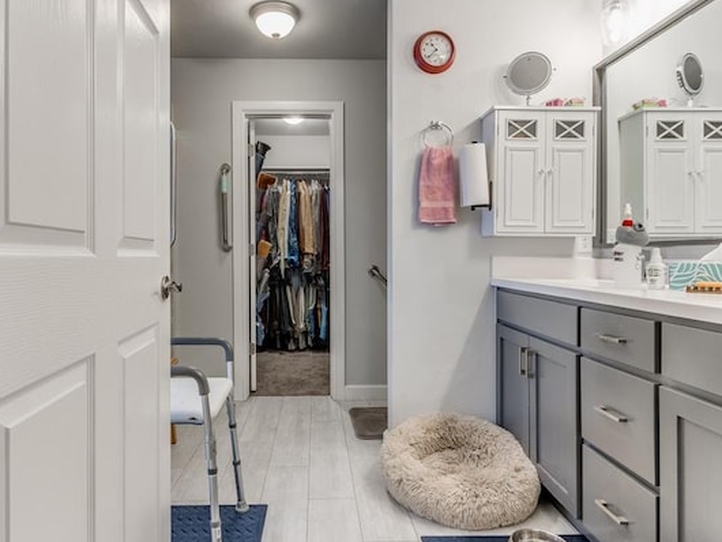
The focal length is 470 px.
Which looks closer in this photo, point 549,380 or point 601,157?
point 549,380

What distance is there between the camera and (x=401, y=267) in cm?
242

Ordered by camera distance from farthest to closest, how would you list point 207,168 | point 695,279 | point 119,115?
point 207,168 > point 695,279 > point 119,115

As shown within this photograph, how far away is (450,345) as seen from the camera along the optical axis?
95.9 inches

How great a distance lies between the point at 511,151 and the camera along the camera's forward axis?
220 centimetres

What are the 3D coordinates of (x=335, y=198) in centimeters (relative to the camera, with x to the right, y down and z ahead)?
(-18, -52, 337)

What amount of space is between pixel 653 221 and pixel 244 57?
2759 millimetres

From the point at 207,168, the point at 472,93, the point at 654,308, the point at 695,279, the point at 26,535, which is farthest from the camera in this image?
the point at 207,168

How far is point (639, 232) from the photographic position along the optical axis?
5.58 ft

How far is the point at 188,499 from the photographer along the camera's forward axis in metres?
2.06

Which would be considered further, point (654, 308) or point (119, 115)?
point (654, 308)

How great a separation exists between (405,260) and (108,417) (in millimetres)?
1697

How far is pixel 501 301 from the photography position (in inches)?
92.2

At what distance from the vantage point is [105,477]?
897 mm

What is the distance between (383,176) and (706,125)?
200cm

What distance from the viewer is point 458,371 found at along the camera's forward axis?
244cm

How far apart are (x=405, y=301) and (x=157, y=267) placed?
1.45 metres

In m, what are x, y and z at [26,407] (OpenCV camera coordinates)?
(-0.43, 0.18, 0.64)

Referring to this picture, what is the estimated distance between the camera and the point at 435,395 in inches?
96.2

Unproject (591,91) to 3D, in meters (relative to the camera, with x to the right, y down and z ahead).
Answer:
(1.20, -0.93, 2.39)

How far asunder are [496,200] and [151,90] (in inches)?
62.7

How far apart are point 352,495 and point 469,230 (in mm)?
1346

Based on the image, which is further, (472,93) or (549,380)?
(472,93)
